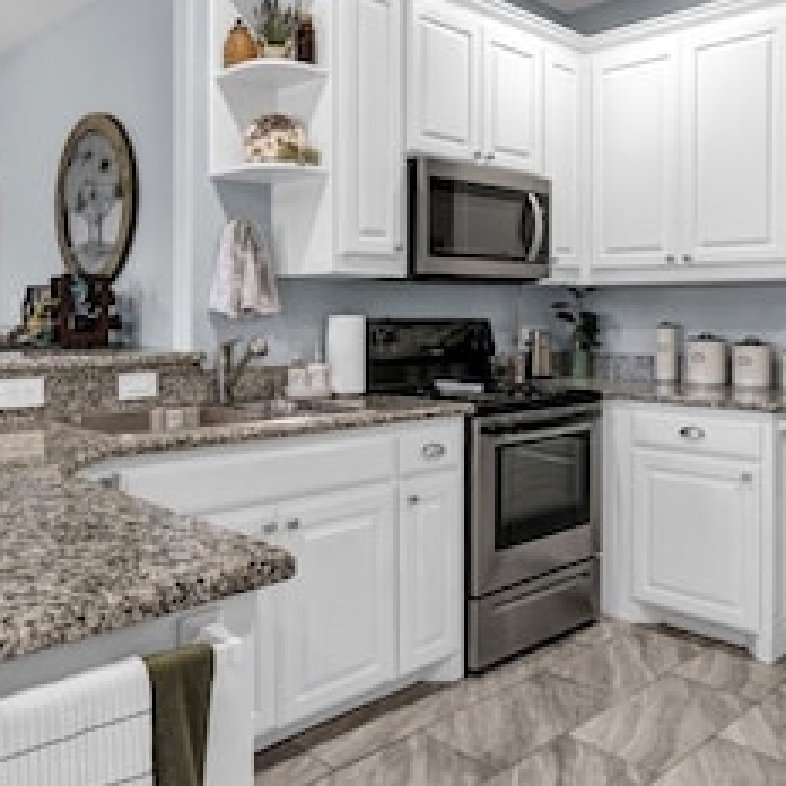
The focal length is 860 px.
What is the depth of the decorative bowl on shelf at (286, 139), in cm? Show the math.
Edge pixels: (243, 149), (319, 152)
Actual size ≈ 24.1 cm
Size in pixels = √((319 - 243)² + (152 - 149)²) = 76 px
Distance from the camera = focal length × actual size / size in pixels = 860 × 24.1 / 76 = 272.7 cm
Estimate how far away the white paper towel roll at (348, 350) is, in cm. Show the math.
Edge pixels: (345, 314), (345, 397)
Actual size ≈ 29.6 cm
Size in pixels = 397 - 314 = 83 px
Distance from the camera = focal length × actual size / size in pixels = 860 × 29.6 / 83 = 306.7 cm
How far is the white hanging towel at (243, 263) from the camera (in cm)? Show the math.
Edge pixels: (241, 219), (241, 318)
Actual size ≈ 31.9 cm
Size in pixels = 318 - 219 = 99 px
Distance from the camera = focal length × actual size / size in pixels = 860 × 31.9 / 99 = 277.1 cm
